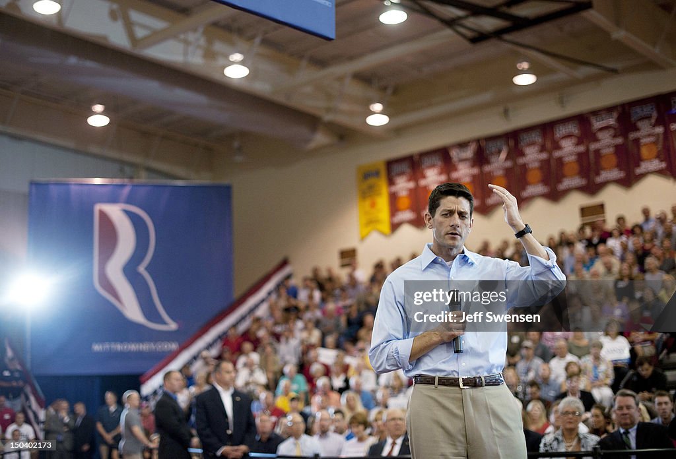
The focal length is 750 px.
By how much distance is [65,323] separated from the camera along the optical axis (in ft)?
37.9

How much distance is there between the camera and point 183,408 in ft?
34.4

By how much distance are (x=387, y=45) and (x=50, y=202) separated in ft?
19.1

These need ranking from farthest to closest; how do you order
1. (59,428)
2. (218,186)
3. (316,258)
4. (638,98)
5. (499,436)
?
(316,258)
(218,186)
(638,98)
(59,428)
(499,436)

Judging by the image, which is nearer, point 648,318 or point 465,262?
point 465,262

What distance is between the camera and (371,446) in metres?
7.53

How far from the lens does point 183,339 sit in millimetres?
12766

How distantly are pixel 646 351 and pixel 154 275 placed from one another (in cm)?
827

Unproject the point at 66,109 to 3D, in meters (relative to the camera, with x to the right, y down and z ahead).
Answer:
(-2.96, -1.31, 8.15)

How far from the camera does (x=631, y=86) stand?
479 inches

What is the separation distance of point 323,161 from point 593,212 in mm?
6287

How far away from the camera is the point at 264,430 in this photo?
7539mm

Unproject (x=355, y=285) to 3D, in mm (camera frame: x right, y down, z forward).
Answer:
(347, 1119, 14797)

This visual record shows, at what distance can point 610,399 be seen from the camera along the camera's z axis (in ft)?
23.6

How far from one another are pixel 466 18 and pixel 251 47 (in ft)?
11.9

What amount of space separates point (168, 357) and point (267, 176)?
21.2ft

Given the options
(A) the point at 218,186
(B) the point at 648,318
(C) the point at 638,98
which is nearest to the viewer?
(B) the point at 648,318

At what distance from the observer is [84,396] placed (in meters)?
10.8

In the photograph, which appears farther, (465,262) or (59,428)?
(59,428)

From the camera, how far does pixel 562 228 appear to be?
512 inches

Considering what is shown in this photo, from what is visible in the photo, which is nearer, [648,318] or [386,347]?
[386,347]

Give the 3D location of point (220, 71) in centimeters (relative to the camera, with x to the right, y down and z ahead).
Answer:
(-186, -250, 1180)

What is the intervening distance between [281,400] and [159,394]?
212 cm
